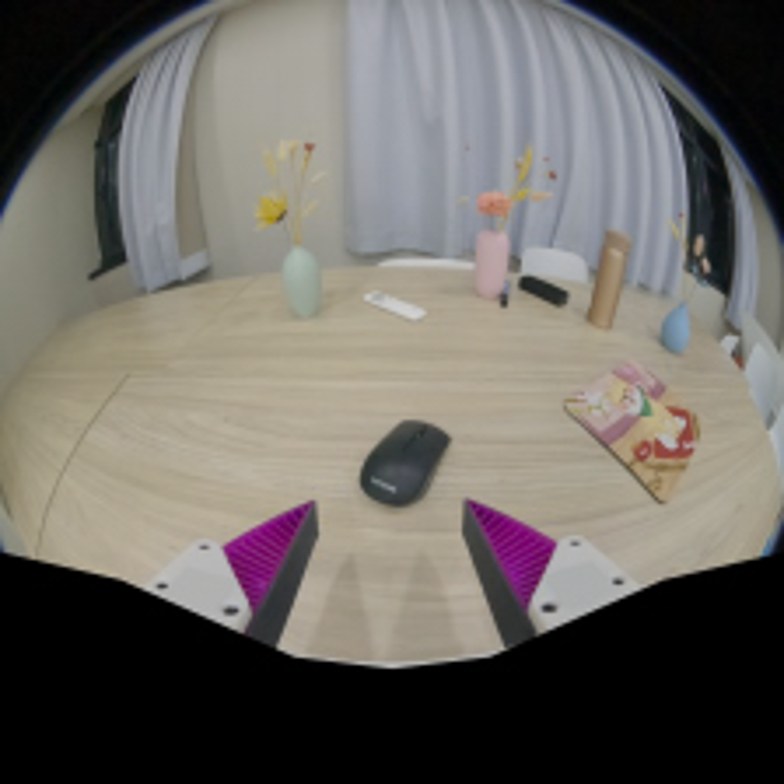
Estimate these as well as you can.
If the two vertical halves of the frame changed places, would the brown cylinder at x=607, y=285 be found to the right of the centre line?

no

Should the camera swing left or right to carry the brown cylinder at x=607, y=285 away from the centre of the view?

left

